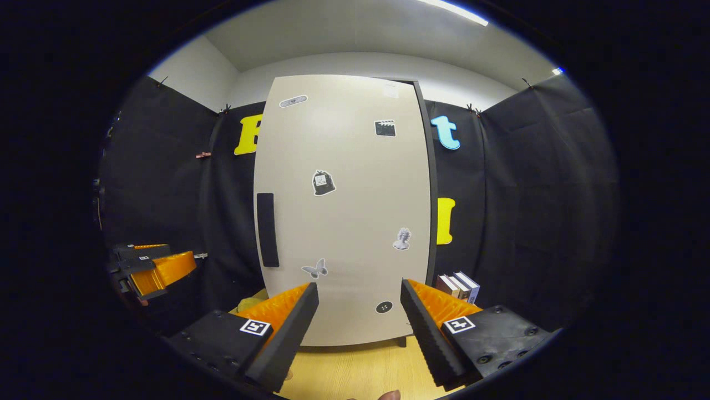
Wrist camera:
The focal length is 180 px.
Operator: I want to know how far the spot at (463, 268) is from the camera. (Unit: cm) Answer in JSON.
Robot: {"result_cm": 105.7}
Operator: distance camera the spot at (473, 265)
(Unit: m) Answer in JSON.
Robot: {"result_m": 1.071}
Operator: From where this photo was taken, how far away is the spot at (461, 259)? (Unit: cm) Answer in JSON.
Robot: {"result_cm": 104.8}
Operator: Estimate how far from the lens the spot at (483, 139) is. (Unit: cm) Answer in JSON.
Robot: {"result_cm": 100.6}
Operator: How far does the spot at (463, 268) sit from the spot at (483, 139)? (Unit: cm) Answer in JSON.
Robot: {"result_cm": 110.9}
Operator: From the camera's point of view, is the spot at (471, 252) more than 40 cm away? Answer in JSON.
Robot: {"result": true}
